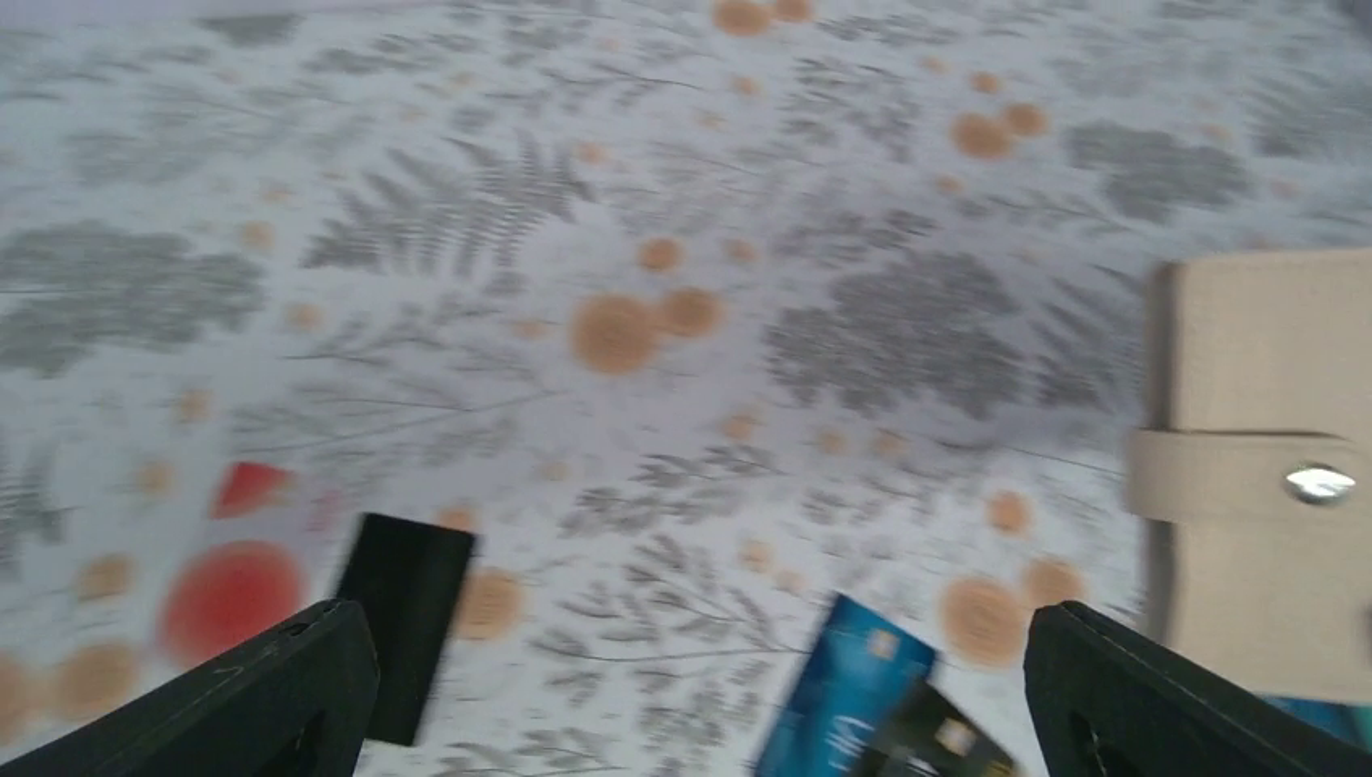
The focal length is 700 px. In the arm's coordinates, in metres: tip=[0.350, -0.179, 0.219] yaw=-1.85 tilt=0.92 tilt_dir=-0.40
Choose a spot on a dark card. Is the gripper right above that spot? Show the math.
Dark card: pixel (406, 562)
Going straight down, the gripper lands at: (628, 709)
Error right in the image ≈ -0.096 m
Error up in the image ≈ 0.057 m
Image right, in the arm's axes = (cos(yaw), sin(yaw)) = (cos(-1.85), sin(-1.85)) = (-0.276, -0.961)
Image up, in the arm's axes = (-sin(yaw), cos(yaw)) = (0.961, -0.276)
Move = error right × image right + error up × image up = -0.096 × (-0.276, -0.961) + 0.057 × (0.961, -0.276) = (0.081, 0.077) m
Target = tip + move = (0.350, -0.179) + (0.081, 0.077) = (0.431, -0.102) m
Length of the move = √(0.081² + 0.077²) = 0.112 m
Lined up (within 0.02 m)? 0.112 ≥ 0.02, so no
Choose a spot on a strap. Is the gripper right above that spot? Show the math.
Strap: pixel (1207, 476)
Going straight down, the gripper lands at: (628, 709)
Error right in the image ≈ 0.126 m
Error up in the image ≈ 0.041 m
Image right, in the arm's axes = (cos(yaw), sin(yaw)) = (cos(-1.85), sin(-1.85)) = (-0.276, -0.961)
Image up, in the arm's axes = (-sin(yaw), cos(yaw)) = (0.961, -0.276)
Move = error right × image right + error up × image up = 0.126 × (-0.276, -0.961) + 0.041 × (0.961, -0.276) = (0.005, -0.132) m
Target = tip + move = (0.350, -0.179) + (0.005, -0.132) = (0.355, -0.311) m
Length of the move = √(0.005² + (-0.132)²) = 0.132 m
Lined up (within 0.02 m)? 0.132 ≥ 0.02, so no
